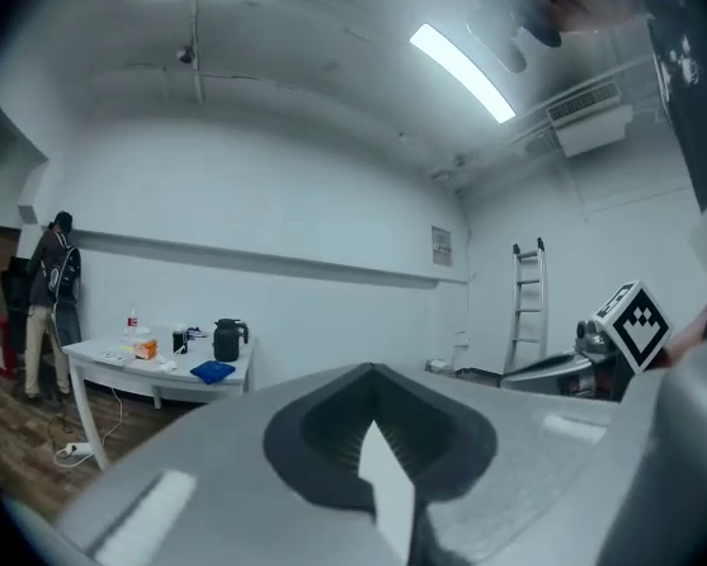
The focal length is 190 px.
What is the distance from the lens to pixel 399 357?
6.740ft

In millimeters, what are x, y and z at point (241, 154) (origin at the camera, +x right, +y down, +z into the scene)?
(-1054, -1162, 1425)

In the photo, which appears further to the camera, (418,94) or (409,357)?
(409,357)

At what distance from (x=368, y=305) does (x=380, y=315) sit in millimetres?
174

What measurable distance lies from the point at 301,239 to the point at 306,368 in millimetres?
1155

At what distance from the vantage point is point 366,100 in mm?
1416

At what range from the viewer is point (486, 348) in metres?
2.19

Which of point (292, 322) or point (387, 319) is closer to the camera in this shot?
point (292, 322)

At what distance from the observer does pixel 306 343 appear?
166.7 centimetres

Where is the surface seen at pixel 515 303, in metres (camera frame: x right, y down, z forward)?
(1.947, 0.286, 1.859)

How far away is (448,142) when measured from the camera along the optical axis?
178.9 cm

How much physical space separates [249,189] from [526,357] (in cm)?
340.7

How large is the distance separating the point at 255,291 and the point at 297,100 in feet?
6.19

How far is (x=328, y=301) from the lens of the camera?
177.5 cm

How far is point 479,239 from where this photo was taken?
2.45 meters

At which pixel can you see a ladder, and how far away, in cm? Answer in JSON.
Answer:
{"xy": [527, 306], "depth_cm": 180.2}

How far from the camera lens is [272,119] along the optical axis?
5.010ft
